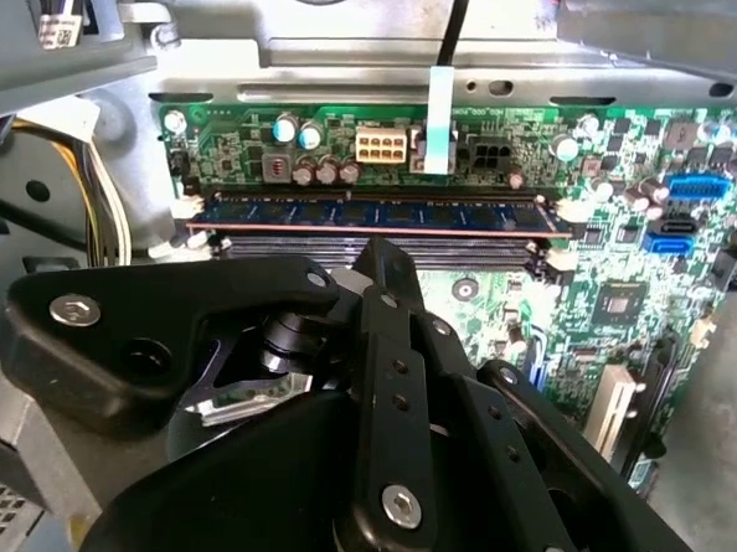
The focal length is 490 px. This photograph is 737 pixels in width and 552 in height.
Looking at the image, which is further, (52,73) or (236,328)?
(52,73)

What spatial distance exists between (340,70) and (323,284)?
0.360 ft

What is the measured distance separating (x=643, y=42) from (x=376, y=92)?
9.5 centimetres

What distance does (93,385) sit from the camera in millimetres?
63

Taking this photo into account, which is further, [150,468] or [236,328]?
[236,328]

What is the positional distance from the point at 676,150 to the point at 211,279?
186 millimetres

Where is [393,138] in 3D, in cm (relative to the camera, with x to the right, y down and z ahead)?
(0.9, -5.0, 17.8)

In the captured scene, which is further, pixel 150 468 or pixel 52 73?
pixel 52 73

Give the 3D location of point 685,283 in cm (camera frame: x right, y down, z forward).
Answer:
(14.3, 0.3, 22.0)

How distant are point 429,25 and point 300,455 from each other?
168 millimetres

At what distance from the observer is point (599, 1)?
0.14 meters

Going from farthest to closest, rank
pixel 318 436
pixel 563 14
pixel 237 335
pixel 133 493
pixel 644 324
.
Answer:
pixel 644 324
pixel 563 14
pixel 237 335
pixel 318 436
pixel 133 493

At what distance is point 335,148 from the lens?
191 millimetres

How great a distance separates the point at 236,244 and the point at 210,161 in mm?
35

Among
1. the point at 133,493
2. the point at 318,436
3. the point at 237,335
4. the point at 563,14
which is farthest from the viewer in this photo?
the point at 563,14

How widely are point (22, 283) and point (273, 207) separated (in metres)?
0.12

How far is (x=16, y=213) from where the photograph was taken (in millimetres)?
218

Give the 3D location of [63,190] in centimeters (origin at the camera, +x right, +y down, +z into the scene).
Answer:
(-13.3, -3.7, 21.2)

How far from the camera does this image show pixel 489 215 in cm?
17.8

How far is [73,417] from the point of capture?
6.5cm

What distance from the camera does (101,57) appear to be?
5.88 inches

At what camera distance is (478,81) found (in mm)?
189

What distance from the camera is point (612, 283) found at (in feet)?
0.72
